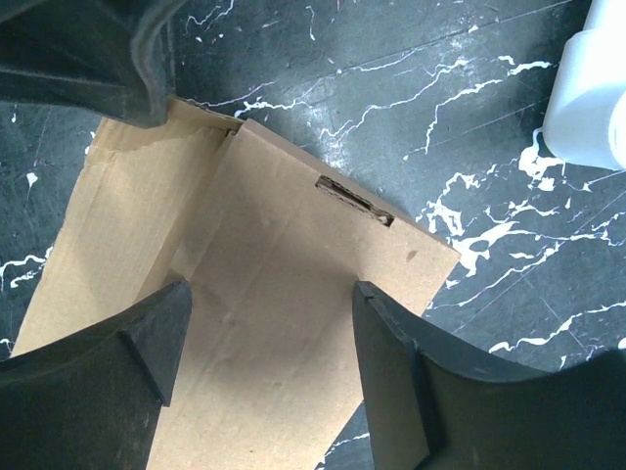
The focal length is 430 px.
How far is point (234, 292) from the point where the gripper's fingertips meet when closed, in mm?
12

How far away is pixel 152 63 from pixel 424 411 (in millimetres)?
94

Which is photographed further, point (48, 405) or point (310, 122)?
point (310, 122)

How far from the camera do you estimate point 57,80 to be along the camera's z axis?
11.3 centimetres

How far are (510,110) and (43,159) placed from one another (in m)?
0.206

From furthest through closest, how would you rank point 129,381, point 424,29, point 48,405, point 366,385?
point 424,29 → point 366,385 → point 129,381 → point 48,405

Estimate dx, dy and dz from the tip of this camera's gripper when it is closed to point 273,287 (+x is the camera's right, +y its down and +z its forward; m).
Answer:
(0.002, -0.001, 0.001)

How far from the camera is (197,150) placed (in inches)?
7.01

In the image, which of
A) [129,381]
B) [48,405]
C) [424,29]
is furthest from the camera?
[424,29]

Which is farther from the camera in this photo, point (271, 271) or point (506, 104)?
point (506, 104)

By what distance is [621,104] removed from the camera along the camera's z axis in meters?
0.149

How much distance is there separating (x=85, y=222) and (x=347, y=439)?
0.176 m

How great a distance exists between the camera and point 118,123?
17.4 cm

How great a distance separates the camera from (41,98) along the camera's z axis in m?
0.117

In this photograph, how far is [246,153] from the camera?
13.6cm

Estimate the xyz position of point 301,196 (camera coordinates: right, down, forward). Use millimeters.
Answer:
(-4, -13, 141)

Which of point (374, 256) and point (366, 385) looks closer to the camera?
point (366, 385)

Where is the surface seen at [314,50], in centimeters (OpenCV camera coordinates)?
(0.0, -7.7, 17.8)

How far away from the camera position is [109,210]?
0.183 meters

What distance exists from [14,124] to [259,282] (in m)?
0.127

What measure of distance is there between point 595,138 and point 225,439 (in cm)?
18.0

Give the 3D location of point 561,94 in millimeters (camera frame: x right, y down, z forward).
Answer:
(100, -57, 176)

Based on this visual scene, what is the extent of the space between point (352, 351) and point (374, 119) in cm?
9.9

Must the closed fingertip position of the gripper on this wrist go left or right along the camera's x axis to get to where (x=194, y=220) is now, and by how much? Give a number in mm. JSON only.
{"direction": "left", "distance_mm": 24}

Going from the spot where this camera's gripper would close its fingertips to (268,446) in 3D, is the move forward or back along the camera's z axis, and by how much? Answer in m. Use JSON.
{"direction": "forward", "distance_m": 0.019}

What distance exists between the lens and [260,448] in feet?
0.549

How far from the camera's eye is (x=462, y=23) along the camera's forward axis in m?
0.182
